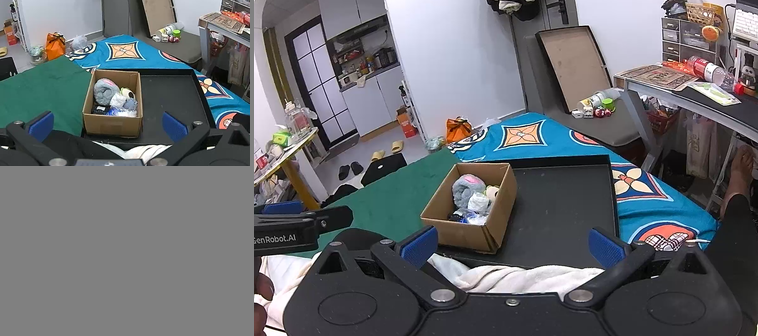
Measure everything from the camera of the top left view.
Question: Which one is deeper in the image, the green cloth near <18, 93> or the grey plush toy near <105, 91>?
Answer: green cloth

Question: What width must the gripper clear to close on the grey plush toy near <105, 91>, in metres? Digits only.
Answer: 0.068

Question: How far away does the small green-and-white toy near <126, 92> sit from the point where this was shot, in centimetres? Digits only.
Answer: 54.4

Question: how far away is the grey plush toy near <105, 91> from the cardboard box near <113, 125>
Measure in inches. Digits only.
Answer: 5.1

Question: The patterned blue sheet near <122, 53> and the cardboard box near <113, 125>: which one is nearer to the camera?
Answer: cardboard box

